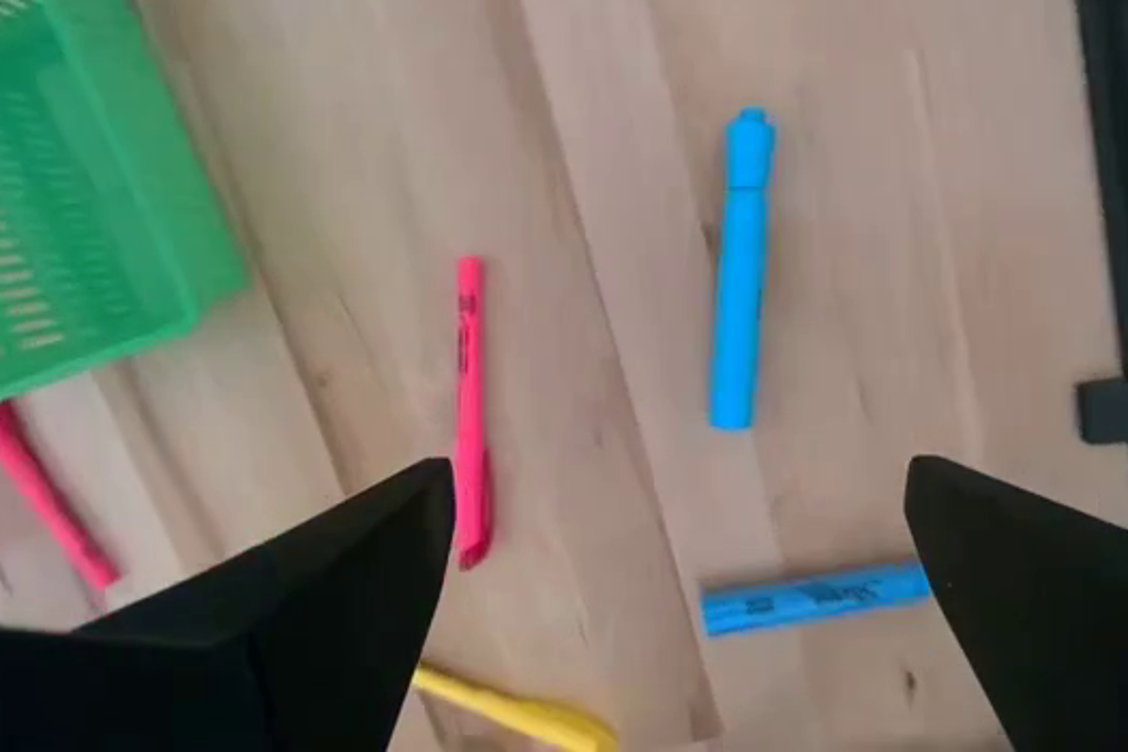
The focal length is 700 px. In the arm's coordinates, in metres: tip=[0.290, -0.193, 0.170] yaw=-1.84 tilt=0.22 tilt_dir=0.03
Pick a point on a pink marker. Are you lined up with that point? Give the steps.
Pink marker: at (470, 405)
Going straight down, the gripper lands at: (680, 357)
Offset right in the picture ≈ -0.089 m
Offset up in the picture ≈ -0.020 m
Picture right, in the arm's axes = (cos(yaw), sin(yaw)) = (cos(-1.84), sin(-1.84)) = (-0.266, -0.964)
Picture up, in the arm's axes = (-sin(yaw), cos(yaw)) = (0.964, -0.266)
Move = offset right * picture right + offset up * picture up = -0.089 * (-0.266, -0.964) + (-0.020) * (0.964, -0.266) = (0.004, 0.091) m
New position = tip + move = (0.290, -0.193) + (0.004, 0.091) = (0.294, -0.102) m
Distance to move = sqrt(0.004^2 + 0.091^2) = 0.091 m
Lined up (within 0.02 m)? 0.091 >= 0.02, so no
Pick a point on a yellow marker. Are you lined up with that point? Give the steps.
Yellow marker: at (505, 708)
Going straight down, the gripper lands at: (680, 357)
Offset right in the picture ≈ -0.080 m
Offset up in the picture ≈ -0.167 m
Picture right, in the arm's axes = (cos(yaw), sin(yaw)) = (cos(-1.84), sin(-1.84)) = (-0.266, -0.964)
Picture up, in the arm's axes = (-sin(yaw), cos(yaw)) = (0.964, -0.266)
Move = offset right * picture right + offset up * picture up = -0.080 * (-0.266, -0.964) + (-0.167) * (0.964, -0.266) = (-0.140, 0.122) m
New position = tip + move = (0.290, -0.193) + (-0.140, 0.122) = (0.150, -0.071) m
Distance to move = sqrt((-0.140)^2 + 0.122^2) = 0.186 m
Lined up (within 0.02 m)? 0.186 >= 0.02, so no
